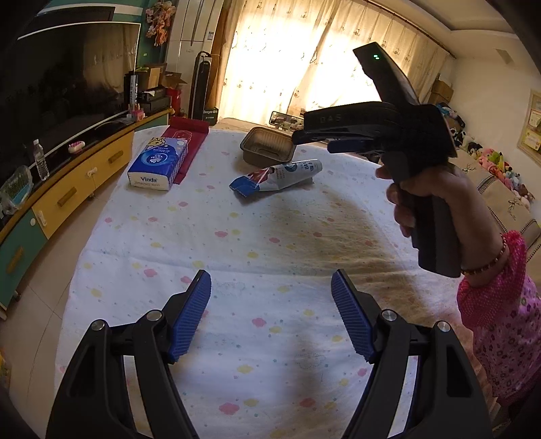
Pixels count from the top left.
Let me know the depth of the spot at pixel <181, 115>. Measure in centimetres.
About 190 centimetres.

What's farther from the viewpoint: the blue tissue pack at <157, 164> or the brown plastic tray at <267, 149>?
The brown plastic tray.

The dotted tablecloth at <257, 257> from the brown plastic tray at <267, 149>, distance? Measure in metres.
About 0.19 metres.

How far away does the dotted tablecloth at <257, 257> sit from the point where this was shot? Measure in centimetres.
About 18 centimetres.

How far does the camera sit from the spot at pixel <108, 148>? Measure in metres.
About 1.02 metres.

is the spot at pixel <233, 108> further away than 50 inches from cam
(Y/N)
Y.

